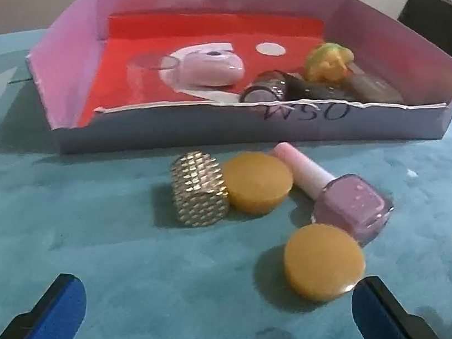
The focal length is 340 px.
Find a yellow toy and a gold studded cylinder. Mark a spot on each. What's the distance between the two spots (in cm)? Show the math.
Yellow toy: at (328, 62), depth ≈ 27.2 cm
Gold studded cylinder: at (199, 190), depth ≈ 16.0 cm
Difference in the image plane ≈ 15.0 cm
Depth difference = 27.2 - 16.0 = 11.2 cm
Straight-line distance = √(difference in the image plane² + depth difference²) = √(15.0² + 11.2²) = 18.7 cm
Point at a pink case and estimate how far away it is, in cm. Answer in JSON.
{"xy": [210, 72], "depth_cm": 26.3}
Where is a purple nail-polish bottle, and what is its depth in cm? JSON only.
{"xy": [350, 207], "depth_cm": 16.3}
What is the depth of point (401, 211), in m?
0.188
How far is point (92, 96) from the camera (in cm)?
25.3
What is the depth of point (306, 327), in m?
0.134
